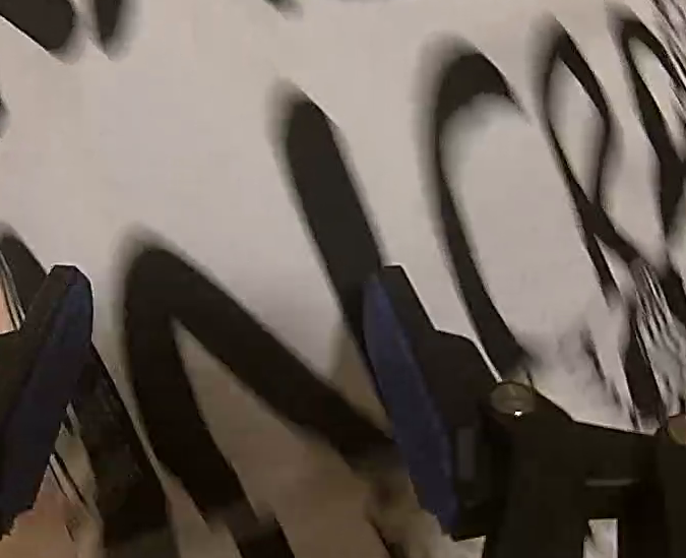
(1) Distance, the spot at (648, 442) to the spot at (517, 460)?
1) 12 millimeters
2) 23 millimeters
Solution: 2
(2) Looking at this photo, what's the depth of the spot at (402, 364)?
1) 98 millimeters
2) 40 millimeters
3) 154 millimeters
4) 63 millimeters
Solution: 1
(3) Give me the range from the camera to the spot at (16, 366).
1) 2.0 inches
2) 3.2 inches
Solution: 2
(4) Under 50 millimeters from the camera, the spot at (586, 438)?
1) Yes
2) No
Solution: 2
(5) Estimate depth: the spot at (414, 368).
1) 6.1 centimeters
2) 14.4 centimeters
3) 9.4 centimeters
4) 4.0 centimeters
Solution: 3
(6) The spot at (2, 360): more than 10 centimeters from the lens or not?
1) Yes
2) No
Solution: 2
